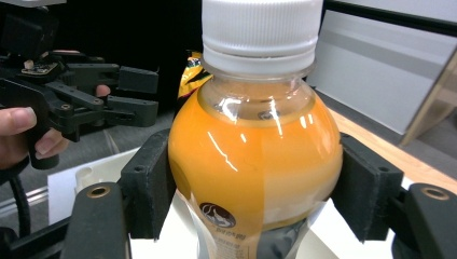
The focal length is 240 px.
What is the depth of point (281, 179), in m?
0.063
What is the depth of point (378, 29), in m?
1.239
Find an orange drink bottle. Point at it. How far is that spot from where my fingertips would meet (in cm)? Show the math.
Where the fingertips would meet: at (246, 142), depth ≈ 11.2 cm
Orange drink bottle: at (253, 162), depth ≈ 6.3 cm
Forward = object depth - fingertip depth = 6.3 - 11.2 = -4.9 cm
Right of the fingertips ≈ -0.2 cm
Down from the fingertips ≈ 0.2 cm
Total distance = sqrt(forward^2 + right^2 + down^2) = sqrt((-4.9)^2 + (-0.2)^2 + 0.2^2) = 4.9 cm
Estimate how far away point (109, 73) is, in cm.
23.9
